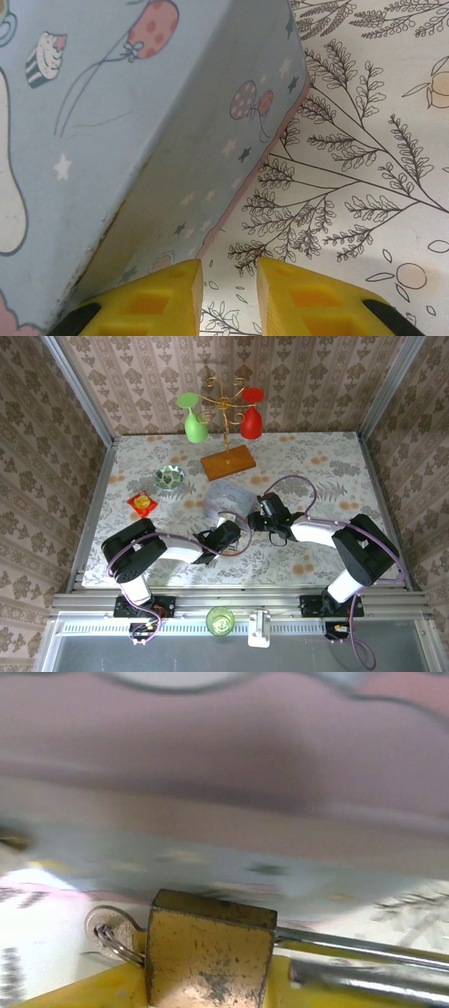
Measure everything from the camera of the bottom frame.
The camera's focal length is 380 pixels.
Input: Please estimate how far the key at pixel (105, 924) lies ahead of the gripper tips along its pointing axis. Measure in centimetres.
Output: approximately 1 cm
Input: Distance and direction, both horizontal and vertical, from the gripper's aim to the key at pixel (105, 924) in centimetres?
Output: left by 3 cm, up by 1 cm
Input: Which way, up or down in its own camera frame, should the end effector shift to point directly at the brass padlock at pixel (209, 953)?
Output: up
